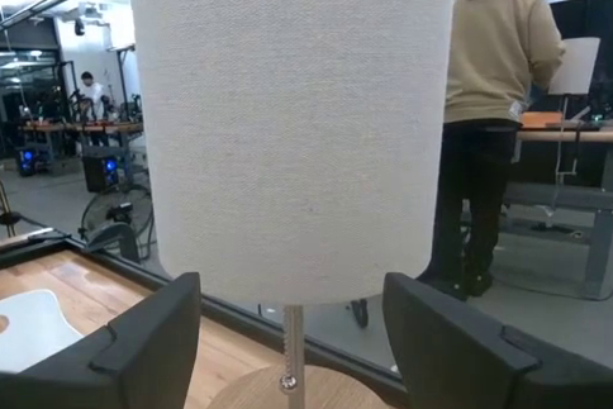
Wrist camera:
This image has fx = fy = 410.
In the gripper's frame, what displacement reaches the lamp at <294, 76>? 4 millimetres right, 52 millimetres up, 86 millimetres forward.
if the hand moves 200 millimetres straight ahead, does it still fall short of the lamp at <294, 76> No.
